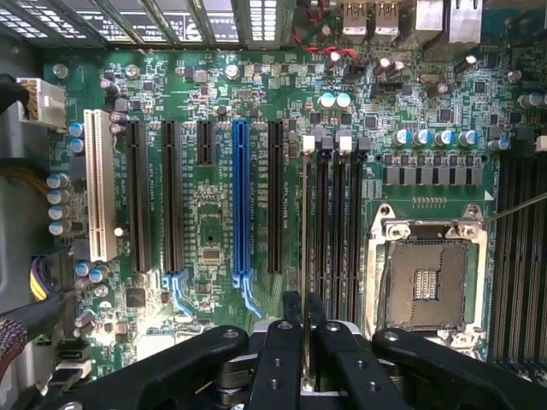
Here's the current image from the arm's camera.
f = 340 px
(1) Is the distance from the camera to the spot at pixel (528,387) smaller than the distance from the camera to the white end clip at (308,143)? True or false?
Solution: true
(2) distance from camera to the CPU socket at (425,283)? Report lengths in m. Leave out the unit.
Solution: 0.21
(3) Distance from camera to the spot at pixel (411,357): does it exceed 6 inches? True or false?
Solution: false
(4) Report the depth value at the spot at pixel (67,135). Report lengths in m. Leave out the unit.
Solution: 0.19
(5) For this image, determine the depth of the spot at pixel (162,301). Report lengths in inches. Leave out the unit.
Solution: 8
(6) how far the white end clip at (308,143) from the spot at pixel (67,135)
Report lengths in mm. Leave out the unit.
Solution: 140
